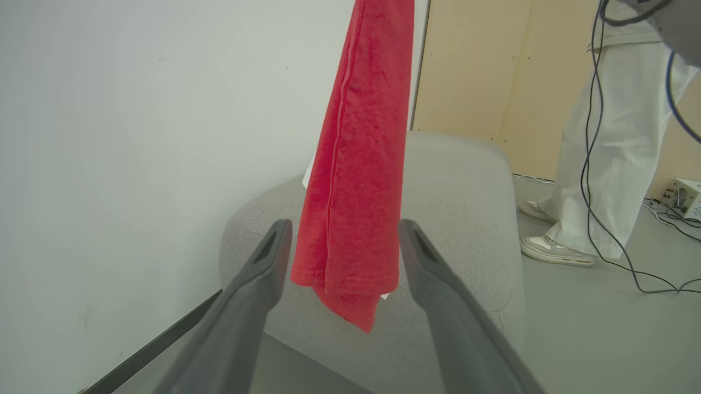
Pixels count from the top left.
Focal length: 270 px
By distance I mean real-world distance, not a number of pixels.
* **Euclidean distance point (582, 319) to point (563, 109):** 135.6 centimeters
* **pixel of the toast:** Not in this picture
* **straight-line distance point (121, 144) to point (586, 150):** 119.4 centimeters
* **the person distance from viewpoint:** 73.6 centimeters
